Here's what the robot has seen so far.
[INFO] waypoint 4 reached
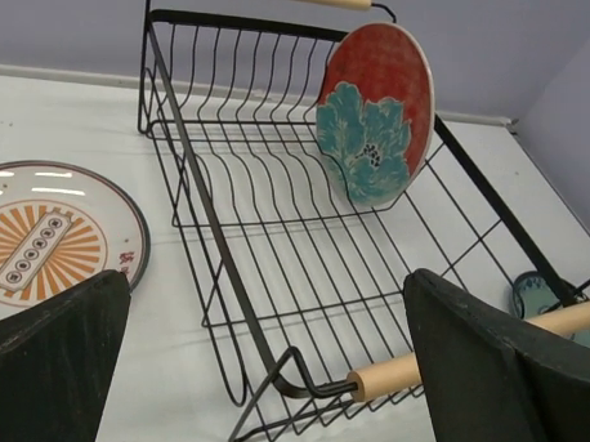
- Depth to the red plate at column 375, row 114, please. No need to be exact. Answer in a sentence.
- The estimated depth of the red plate at column 375, row 114 from the camera is 0.60 meters.
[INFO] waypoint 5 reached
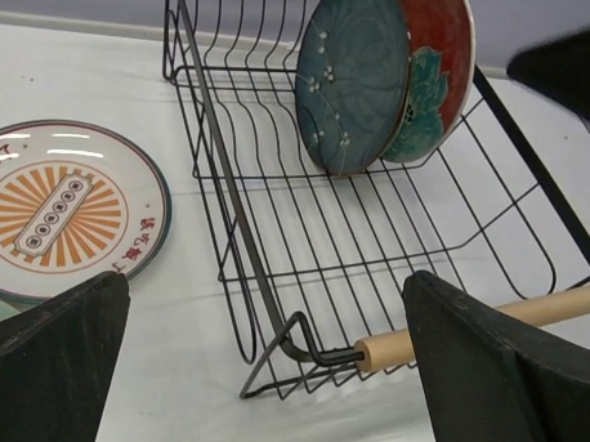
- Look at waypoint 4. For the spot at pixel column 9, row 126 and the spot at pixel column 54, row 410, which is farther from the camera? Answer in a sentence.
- Between the spot at pixel column 9, row 126 and the spot at pixel column 54, row 410, the one lying at greater depth is the spot at pixel column 9, row 126.
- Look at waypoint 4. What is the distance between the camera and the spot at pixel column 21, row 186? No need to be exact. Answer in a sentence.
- The z-distance from the camera to the spot at pixel column 21, row 186 is 0.50 meters.
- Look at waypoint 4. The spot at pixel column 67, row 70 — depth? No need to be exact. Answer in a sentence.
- The spot at pixel column 67, row 70 sits 0.65 meters from the camera.
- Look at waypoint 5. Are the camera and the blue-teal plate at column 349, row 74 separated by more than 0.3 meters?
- Yep.
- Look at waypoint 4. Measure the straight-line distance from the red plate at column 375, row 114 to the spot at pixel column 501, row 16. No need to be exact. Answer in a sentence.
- The real-world distance between the red plate at column 375, row 114 and the spot at pixel column 501, row 16 is approximately 0.35 meters.
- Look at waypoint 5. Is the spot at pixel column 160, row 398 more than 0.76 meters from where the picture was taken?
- Nope.
